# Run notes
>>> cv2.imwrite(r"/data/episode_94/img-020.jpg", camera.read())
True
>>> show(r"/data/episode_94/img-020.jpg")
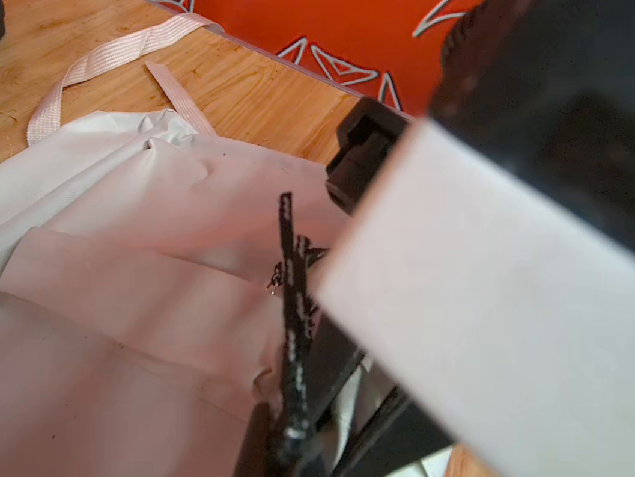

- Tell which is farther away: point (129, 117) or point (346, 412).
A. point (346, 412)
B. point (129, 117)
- B
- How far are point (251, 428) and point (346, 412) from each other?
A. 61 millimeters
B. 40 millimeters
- B
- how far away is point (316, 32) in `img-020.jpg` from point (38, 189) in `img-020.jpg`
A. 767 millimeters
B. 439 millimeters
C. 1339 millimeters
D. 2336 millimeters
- B
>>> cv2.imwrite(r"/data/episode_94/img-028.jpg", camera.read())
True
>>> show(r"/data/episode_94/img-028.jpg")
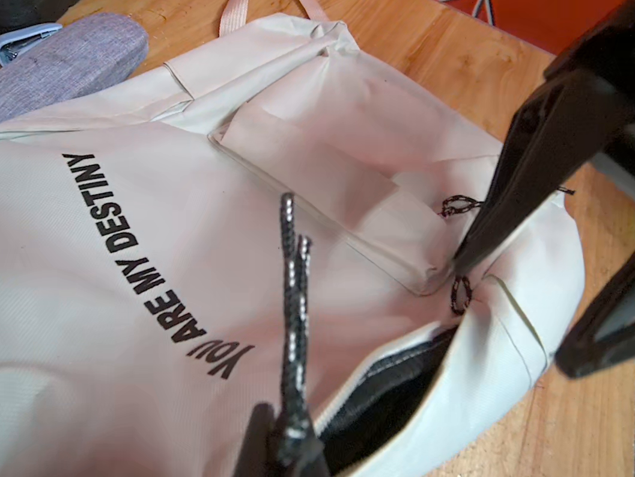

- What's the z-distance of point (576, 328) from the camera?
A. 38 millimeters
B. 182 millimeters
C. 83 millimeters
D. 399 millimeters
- B
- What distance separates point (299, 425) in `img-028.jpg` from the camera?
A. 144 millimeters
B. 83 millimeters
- B
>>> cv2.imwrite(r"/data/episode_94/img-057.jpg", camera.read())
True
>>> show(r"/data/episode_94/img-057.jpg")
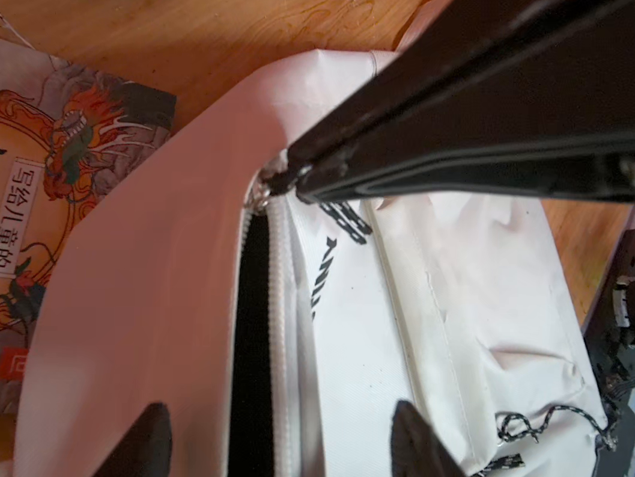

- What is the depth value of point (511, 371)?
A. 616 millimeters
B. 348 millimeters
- B
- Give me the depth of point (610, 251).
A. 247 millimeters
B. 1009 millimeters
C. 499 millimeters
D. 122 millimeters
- C
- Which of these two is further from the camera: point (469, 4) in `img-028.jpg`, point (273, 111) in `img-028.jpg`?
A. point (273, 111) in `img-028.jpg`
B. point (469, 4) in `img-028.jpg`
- B
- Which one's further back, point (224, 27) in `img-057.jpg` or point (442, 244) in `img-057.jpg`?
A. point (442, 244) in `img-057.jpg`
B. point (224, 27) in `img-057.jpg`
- A
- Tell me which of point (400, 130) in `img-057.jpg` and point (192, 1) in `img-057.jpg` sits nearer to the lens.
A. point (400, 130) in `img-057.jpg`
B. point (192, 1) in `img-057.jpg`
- A
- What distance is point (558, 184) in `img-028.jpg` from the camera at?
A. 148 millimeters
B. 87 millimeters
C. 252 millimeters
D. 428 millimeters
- A
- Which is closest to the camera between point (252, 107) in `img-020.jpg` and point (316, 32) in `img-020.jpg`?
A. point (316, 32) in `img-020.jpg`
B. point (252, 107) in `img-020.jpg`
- B
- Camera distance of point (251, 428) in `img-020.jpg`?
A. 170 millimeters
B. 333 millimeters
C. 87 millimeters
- C
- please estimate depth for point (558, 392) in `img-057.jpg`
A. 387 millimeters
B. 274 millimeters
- A
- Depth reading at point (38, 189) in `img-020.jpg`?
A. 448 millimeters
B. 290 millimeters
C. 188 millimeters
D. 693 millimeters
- B
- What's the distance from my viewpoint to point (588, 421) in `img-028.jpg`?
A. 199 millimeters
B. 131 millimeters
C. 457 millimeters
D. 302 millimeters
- D
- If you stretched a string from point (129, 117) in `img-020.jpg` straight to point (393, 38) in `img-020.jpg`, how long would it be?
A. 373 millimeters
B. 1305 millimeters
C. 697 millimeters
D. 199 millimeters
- A
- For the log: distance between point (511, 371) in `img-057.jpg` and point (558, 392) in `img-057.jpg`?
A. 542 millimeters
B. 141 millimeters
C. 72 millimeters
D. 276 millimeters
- C
